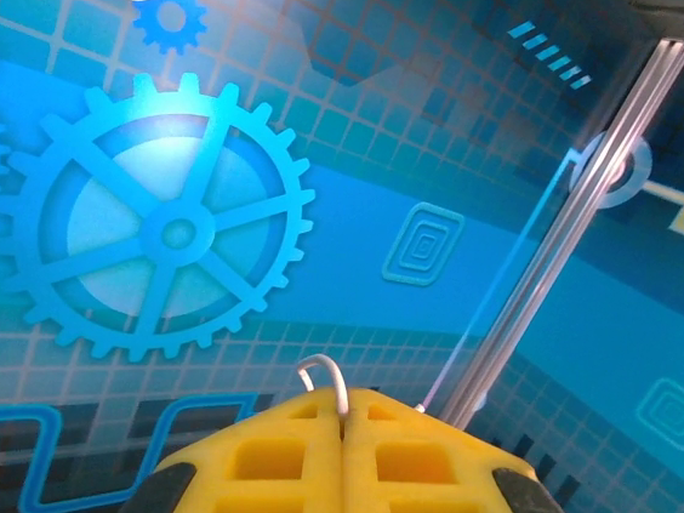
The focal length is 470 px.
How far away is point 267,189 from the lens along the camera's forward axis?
46.7 cm

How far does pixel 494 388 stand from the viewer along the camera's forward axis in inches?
33.36

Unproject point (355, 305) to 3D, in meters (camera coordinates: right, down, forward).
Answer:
(0.018, 0.063, 0.621)

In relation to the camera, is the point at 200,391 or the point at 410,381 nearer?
the point at 200,391

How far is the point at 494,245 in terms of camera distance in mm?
720

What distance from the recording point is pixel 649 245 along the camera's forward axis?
69.0 cm

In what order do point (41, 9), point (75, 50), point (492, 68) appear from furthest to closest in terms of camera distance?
point (492, 68) → point (75, 50) → point (41, 9)

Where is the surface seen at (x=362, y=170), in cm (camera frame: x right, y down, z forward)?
(2.2, -9.5, 51.8)

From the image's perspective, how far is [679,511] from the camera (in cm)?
63.3

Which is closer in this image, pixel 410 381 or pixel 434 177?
pixel 434 177

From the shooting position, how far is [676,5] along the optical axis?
10.189 feet

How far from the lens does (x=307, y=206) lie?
1.649 ft

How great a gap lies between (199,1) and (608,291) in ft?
2.244

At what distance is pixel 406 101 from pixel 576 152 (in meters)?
0.362

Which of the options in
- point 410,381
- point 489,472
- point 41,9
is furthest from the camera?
point 410,381

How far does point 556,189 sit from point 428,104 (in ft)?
1.073

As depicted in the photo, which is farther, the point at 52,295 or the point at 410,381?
the point at 410,381

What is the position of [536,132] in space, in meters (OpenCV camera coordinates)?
(0.268, -0.170, 0.646)

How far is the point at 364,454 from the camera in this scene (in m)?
0.068

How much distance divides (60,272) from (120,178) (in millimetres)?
96

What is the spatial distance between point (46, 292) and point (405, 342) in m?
0.486

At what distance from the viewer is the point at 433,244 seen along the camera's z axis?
0.643m

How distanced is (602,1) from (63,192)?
65.3 centimetres
